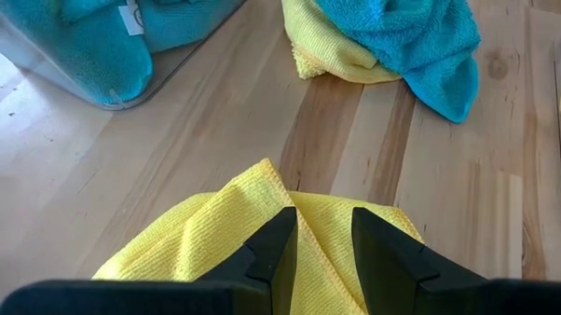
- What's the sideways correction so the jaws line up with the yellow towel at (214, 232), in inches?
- Something like 2.1 in to the left.
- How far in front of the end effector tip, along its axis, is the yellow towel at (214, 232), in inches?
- 1.5 in.
